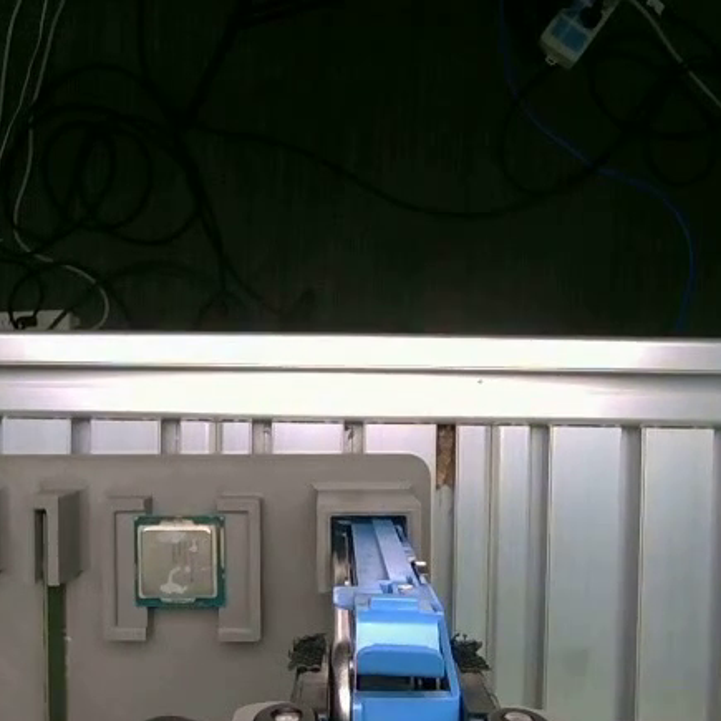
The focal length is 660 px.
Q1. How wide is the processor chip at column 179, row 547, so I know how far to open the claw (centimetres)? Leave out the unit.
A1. 3.5

